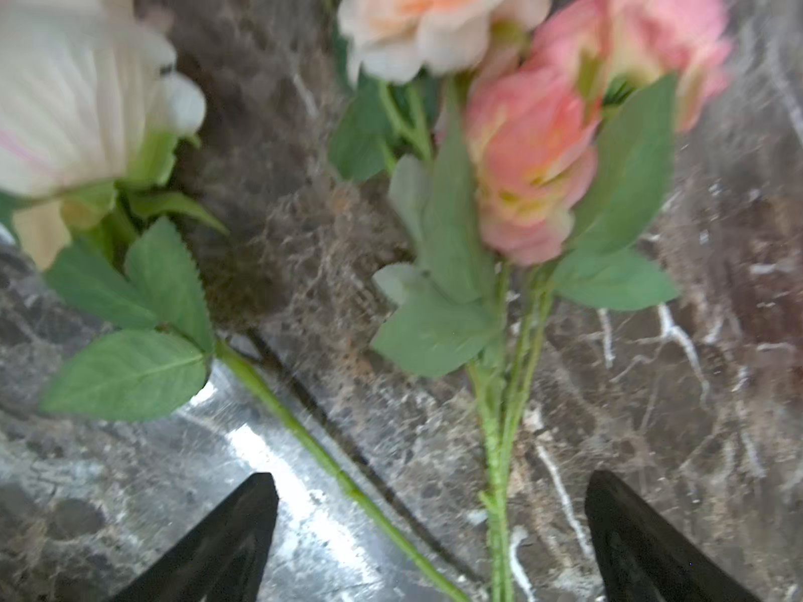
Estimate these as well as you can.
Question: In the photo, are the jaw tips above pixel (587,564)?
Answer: yes

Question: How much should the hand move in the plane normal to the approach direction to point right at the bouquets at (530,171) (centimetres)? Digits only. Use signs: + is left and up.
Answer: (-3.4, 7.3)

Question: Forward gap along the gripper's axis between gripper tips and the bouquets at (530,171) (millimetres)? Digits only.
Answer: 56

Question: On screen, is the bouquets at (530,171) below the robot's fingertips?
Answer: no

